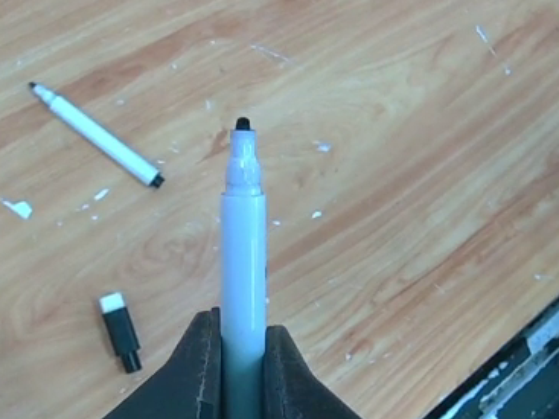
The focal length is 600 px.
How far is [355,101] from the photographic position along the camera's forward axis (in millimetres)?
388

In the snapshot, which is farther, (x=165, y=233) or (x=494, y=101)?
(x=494, y=101)

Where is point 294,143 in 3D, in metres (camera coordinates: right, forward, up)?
(0.009, 0.365, 0.039)

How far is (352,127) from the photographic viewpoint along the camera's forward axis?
15.06 inches

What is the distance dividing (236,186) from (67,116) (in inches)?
9.10

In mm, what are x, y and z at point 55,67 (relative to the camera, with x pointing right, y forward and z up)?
(-122, 325, 77)

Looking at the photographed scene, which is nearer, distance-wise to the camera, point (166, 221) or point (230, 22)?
point (166, 221)

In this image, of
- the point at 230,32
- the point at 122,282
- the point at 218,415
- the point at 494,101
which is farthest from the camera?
the point at 494,101

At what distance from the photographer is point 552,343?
1.315 feet

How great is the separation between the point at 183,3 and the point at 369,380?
0.249 metres

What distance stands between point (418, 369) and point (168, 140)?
0.201 metres

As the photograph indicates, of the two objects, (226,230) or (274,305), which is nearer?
(226,230)

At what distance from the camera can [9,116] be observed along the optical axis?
12.21 inches

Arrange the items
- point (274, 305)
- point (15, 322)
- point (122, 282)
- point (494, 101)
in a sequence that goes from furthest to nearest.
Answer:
point (494, 101) → point (274, 305) → point (122, 282) → point (15, 322)

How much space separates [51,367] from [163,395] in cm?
22.4

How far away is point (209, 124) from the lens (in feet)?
1.146

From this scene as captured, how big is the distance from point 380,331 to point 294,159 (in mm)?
115

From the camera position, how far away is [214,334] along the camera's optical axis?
0.126 m

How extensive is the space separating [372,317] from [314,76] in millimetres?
153

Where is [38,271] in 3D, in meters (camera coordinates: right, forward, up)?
(-0.123, 0.297, -0.032)

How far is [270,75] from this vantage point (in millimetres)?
371

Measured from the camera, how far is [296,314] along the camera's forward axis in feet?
1.116

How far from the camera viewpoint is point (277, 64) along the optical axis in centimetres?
37.4
